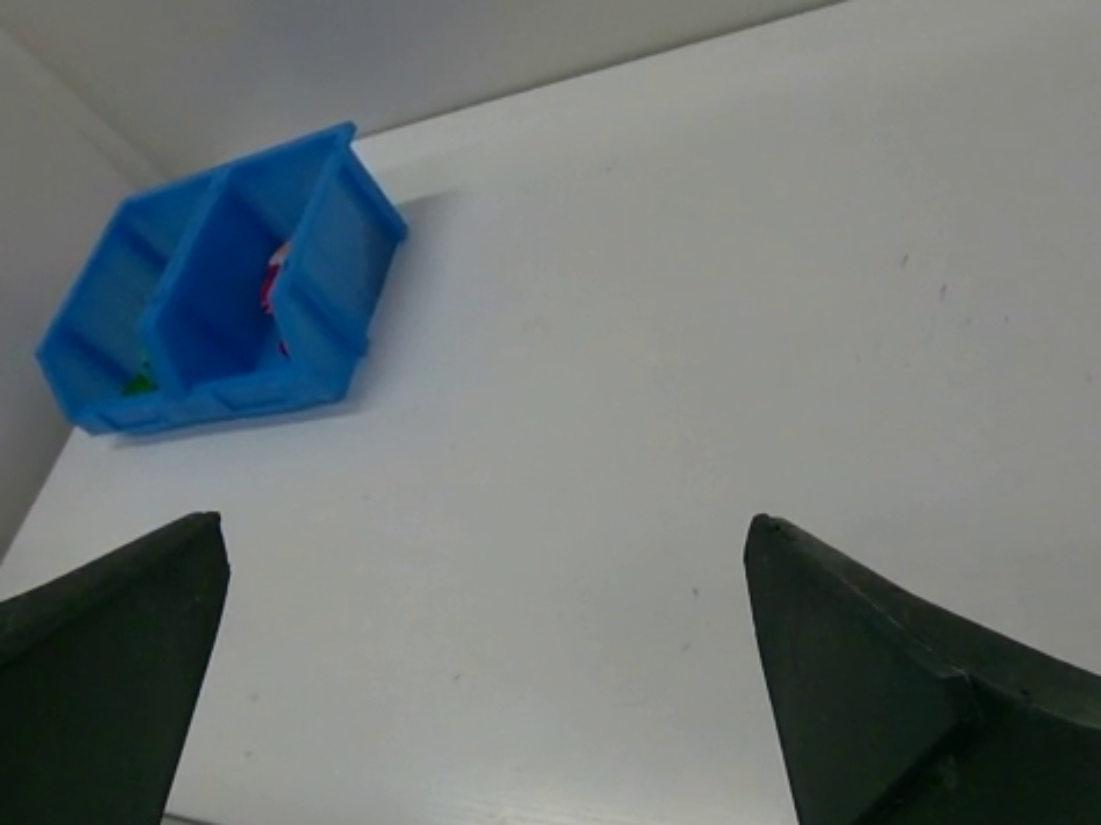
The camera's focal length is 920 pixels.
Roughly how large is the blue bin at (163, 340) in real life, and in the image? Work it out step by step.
True size ≈ 34.8 cm
Opposite edges: (40, 362), (399, 242)
Apparent size = √((399 − 40)² + (362 − 242)²) = 379 px
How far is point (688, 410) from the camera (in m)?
0.591
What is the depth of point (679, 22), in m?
0.803
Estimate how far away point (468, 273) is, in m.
0.779
